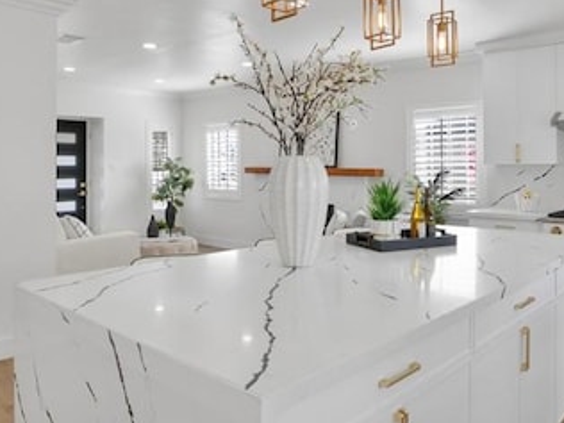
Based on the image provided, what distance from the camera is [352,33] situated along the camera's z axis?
186 inches

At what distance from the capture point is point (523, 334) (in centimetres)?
210

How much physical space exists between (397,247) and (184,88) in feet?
21.1

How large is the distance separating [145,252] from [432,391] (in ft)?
13.0

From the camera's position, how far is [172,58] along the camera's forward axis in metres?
5.88

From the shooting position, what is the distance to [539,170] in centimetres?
508

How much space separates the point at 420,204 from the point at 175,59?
4093mm

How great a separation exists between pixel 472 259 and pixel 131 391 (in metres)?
1.50

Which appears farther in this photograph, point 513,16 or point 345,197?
point 345,197

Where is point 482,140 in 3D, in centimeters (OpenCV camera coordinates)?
(196, -70, 526)

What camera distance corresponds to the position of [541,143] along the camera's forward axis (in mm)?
4701

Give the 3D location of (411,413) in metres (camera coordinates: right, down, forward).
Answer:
(0.34, 0.51, 1.48)

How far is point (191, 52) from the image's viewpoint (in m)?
5.58

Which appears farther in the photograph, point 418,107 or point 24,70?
point 418,107

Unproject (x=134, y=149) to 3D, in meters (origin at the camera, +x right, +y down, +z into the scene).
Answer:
(-2.20, -0.97, 8.51)

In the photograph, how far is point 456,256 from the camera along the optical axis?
241 cm

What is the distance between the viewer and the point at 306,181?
2.02 m

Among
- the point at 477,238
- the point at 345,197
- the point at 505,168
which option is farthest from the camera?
the point at 345,197

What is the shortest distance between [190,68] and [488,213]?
148 inches

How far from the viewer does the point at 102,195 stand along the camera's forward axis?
8.19 m

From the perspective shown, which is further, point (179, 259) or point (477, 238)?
point (477, 238)

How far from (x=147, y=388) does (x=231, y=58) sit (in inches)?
195

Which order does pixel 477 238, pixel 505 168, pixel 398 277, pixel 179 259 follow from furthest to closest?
pixel 505 168 > pixel 477 238 > pixel 179 259 > pixel 398 277
